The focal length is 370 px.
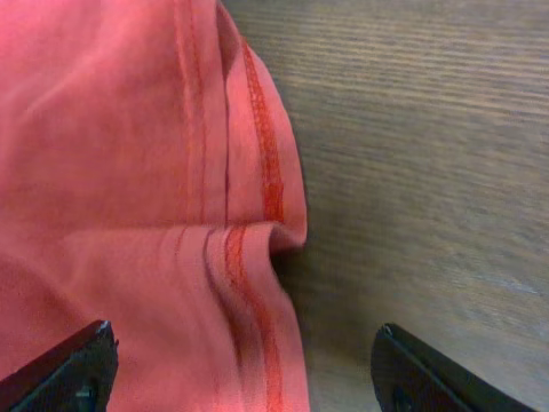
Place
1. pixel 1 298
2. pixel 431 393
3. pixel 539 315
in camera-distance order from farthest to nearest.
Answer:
pixel 1 298 → pixel 539 315 → pixel 431 393

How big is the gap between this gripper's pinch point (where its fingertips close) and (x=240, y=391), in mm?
37

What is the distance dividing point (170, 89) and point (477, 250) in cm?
12.6

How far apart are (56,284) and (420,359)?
0.425 feet

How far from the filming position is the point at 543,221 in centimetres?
12.3

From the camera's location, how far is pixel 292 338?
121mm

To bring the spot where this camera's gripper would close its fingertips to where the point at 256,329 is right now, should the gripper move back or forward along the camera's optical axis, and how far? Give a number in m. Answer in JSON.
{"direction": "forward", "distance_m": 0.026}

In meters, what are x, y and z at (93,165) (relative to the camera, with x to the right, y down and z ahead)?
(-0.076, -0.017, 0.149)

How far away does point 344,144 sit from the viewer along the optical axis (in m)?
0.137

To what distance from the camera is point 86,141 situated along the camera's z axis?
0.150 m

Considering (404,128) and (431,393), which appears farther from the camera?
(404,128)

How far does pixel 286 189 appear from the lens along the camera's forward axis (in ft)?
0.440

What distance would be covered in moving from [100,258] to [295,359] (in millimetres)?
81

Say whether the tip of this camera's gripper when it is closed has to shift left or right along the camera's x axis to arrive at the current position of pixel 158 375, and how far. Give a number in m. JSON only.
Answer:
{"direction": "left", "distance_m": 0.032}

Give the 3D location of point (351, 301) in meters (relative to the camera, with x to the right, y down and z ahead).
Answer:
(0.025, 0.032, 0.126)

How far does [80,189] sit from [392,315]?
0.128 m

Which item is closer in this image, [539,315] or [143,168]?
[539,315]

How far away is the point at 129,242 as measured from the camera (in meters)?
0.137

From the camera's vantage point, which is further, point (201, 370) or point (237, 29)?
point (237, 29)

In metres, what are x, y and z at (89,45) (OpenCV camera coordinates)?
(-0.083, -0.072, 0.159)

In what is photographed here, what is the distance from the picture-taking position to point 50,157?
0.151 metres

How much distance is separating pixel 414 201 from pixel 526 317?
47 millimetres

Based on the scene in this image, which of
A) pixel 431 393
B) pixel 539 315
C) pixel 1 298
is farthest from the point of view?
pixel 1 298

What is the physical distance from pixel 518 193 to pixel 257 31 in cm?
11.2

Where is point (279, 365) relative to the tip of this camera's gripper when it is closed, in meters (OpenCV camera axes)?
(0.010, 0.017, 0.026)

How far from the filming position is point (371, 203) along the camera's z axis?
0.132 meters

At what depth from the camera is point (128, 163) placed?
0.147 meters
